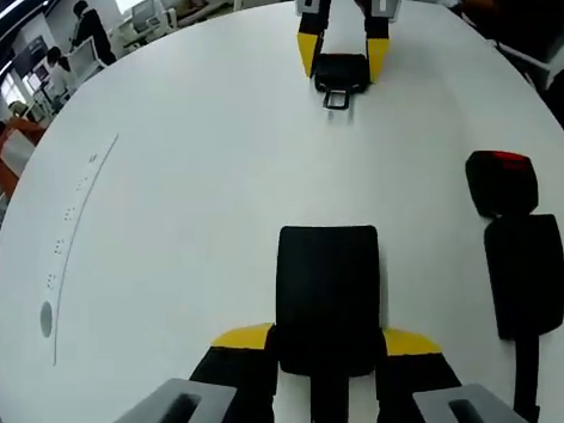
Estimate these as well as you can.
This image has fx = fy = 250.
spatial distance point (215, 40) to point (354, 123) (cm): 36.6
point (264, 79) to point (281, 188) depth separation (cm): 8.1
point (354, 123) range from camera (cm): 19.7
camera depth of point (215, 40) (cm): 38.6
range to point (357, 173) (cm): 17.1
